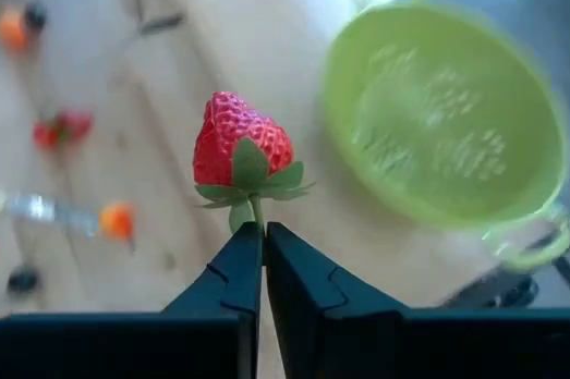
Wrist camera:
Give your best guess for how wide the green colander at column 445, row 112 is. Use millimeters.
146 mm
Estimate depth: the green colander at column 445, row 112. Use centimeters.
25.8 cm
